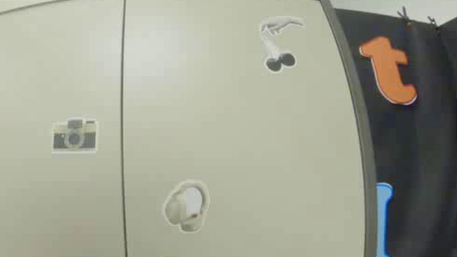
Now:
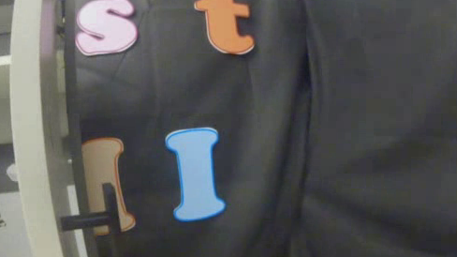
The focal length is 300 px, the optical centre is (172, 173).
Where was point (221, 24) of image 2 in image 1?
[386, 72]
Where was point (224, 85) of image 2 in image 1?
[393, 137]
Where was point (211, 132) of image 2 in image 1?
[386, 187]
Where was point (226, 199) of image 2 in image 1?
[392, 255]
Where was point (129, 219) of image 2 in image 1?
out of view
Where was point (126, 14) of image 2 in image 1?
hidden
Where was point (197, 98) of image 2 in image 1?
hidden
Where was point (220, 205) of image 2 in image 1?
out of view
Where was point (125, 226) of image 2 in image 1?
out of view
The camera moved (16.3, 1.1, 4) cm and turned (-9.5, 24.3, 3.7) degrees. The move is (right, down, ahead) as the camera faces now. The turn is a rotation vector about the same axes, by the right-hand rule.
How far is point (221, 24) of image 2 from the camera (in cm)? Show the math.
Same point in image 1: (386, 72)
Lens distortion: too large to triangulate
Estimated depth ≈ 99.1 cm
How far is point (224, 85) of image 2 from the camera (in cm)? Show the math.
Same point in image 1: (393, 137)
Lens distortion: too large to triangulate
Estimated depth ≈ 102.9 cm
